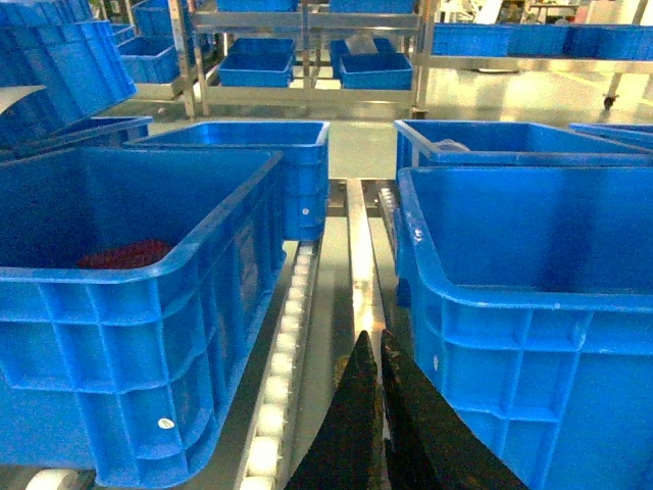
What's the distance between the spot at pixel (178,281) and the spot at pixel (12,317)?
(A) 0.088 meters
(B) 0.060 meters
(A)
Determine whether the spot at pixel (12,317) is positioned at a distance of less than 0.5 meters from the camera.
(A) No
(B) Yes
(B)
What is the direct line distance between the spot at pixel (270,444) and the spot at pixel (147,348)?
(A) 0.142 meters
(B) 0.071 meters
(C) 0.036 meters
(A)
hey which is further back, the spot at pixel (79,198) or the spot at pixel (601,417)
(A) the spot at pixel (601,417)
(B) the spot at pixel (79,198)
(B)
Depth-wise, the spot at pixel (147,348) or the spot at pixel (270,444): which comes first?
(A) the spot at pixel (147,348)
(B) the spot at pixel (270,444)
(A)
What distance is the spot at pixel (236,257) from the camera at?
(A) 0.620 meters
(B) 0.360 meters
(B)
